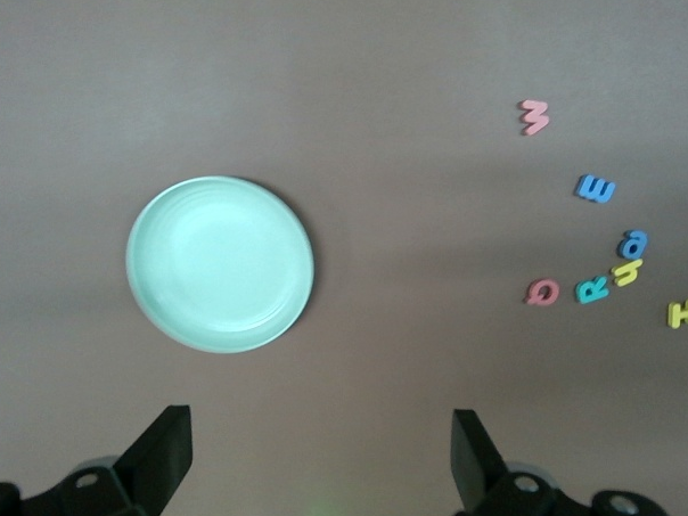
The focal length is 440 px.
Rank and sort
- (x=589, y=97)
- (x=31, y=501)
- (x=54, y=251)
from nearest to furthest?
(x=31, y=501), (x=589, y=97), (x=54, y=251)

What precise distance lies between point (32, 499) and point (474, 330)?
49.0cm

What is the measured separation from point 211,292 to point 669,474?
2.188ft

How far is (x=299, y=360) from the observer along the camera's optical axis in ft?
1.775

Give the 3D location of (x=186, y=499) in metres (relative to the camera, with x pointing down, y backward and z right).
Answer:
(0.328, -0.593, -0.214)

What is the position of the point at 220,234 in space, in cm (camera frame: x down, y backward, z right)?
(-2.6, -49.5, -13.8)

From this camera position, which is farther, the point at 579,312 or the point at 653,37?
the point at 579,312

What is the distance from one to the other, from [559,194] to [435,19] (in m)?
0.231

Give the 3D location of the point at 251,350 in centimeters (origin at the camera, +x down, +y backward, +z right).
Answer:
(11.2, -53.6, -11.3)

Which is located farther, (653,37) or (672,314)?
(672,314)

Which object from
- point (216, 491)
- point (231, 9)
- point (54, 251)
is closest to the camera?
point (231, 9)

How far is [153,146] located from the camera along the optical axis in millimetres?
472

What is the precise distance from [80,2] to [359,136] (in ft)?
0.987

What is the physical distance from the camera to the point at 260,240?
497 millimetres

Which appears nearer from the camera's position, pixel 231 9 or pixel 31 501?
pixel 31 501

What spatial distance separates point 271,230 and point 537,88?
0.323 m

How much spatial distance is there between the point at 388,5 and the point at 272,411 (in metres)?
0.483

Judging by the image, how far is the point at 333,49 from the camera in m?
0.450

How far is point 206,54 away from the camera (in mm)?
449

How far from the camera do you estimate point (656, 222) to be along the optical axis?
50.3cm

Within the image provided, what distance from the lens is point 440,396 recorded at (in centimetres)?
55.9

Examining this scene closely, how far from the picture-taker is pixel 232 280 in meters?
0.510

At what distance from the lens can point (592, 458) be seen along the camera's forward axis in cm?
59.0
